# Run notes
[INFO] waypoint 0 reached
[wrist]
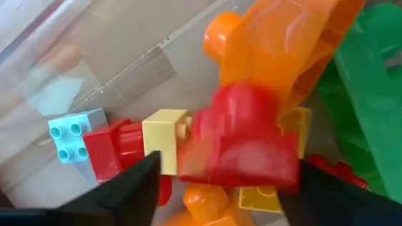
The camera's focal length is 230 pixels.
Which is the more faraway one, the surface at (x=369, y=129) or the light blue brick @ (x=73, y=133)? The light blue brick @ (x=73, y=133).
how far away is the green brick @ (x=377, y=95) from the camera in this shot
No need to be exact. 11 cm.
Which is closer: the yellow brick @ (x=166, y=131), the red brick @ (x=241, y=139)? The red brick.
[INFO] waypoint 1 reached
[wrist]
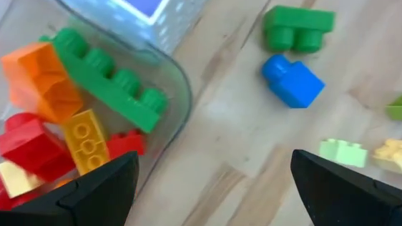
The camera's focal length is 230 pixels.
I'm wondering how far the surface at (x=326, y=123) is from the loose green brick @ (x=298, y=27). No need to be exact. 11 cm.
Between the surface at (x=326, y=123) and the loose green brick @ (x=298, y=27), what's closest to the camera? The loose green brick @ (x=298, y=27).
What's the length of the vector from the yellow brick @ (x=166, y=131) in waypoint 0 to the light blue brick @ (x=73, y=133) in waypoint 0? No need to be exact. 7 cm.
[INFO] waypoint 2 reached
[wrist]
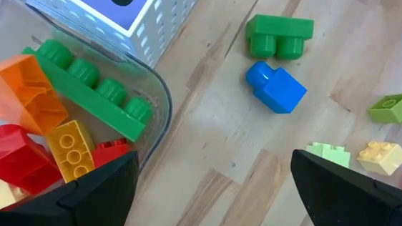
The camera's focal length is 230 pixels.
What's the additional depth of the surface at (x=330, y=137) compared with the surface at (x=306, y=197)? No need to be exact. 18 cm.
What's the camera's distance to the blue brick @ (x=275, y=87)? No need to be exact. 24 cm.
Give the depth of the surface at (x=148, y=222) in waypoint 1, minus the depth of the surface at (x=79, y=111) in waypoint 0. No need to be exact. 7 cm.
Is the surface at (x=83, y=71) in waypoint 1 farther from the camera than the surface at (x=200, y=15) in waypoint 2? No.
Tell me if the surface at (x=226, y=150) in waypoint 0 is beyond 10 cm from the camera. No.
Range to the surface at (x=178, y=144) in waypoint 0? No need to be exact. 13 cm.
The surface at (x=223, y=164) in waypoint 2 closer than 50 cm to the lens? Yes.
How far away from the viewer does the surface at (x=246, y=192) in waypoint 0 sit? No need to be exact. 14 cm.
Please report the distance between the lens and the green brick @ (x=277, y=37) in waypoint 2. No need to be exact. 24 cm.
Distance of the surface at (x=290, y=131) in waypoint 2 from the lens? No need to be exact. 27 cm.
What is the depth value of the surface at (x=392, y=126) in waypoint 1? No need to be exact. 28 cm.
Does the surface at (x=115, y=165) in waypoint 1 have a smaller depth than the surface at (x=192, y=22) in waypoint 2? Yes.
